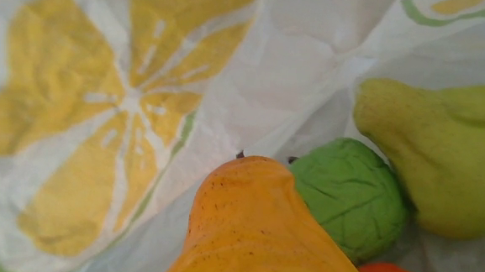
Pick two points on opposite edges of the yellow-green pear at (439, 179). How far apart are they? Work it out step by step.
True size ≈ 6.3 cm
Edges: (439, 90), (439, 234)
Size in pixels = 234 - 90 = 144 px
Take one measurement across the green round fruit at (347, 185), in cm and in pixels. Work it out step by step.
True size ≈ 5.5 cm
Edges: (322, 146), (388, 248)
Size in pixels = sqrt((388 - 322)^2 + (248 - 146)^2) = 121 px
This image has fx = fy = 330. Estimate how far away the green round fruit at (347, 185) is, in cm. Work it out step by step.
Distance = focal length * true size / size in pixels = 330 * 5.5 / 121 = 15.0 cm
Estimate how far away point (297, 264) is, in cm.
8.0
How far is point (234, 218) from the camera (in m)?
0.093
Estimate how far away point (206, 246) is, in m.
0.084
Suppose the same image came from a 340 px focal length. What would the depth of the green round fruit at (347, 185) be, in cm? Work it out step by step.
Distance = focal length * true size / size in pixels = 340 * 5.5 / 121 = 15.5 cm
